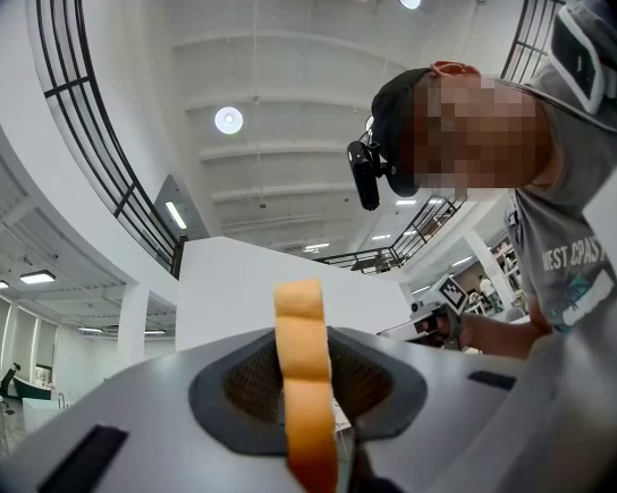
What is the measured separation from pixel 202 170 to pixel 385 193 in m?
6.619

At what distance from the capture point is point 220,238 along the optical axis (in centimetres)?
317.3

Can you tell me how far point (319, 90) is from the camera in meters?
3.463

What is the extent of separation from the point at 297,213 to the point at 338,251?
3.989 metres

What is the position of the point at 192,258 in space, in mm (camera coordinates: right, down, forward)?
(-2186, 241, 2828)

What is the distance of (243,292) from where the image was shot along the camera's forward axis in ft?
8.746

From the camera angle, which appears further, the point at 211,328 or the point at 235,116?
the point at 235,116

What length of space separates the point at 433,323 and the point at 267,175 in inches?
227.20

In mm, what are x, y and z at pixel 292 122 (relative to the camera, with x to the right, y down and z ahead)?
(-419, -3444, 4135)

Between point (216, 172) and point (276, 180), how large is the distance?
1.962m

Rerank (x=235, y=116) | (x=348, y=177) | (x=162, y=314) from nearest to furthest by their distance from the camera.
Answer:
(x=235, y=116) < (x=162, y=314) < (x=348, y=177)

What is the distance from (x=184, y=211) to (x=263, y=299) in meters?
4.253

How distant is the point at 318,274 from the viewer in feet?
10.067

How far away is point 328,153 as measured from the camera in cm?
518.8

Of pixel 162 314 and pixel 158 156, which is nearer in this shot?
pixel 158 156

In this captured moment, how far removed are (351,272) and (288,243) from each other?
544.9 centimetres

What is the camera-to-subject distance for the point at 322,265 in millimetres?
3190

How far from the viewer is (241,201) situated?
562.7 centimetres

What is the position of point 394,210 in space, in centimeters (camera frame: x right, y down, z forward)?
(402.9, -169.4, 756.5)

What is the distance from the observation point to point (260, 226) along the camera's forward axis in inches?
269.71

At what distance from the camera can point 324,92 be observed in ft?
11.600

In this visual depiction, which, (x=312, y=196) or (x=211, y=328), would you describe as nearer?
(x=211, y=328)

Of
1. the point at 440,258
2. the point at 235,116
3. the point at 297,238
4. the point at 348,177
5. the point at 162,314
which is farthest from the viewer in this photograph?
the point at 297,238
